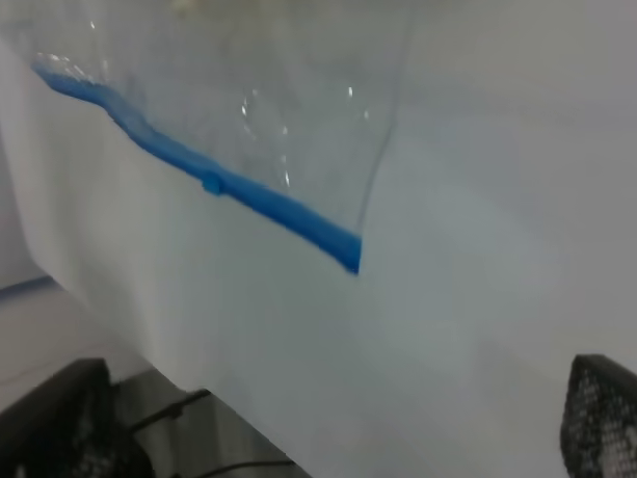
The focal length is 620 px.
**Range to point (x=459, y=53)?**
0.226 metres.

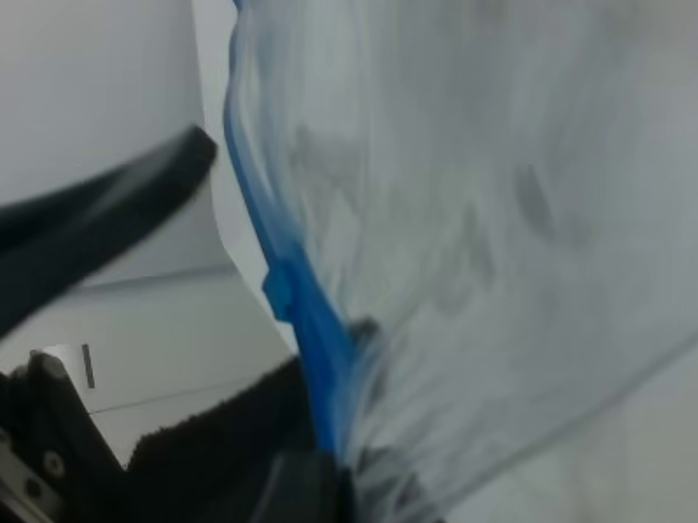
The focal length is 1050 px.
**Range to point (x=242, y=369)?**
1.249 metres.

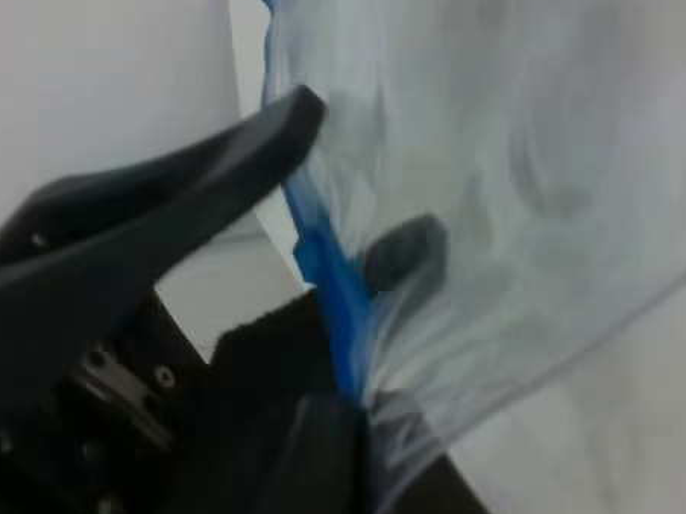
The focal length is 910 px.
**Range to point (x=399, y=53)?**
0.330 metres.

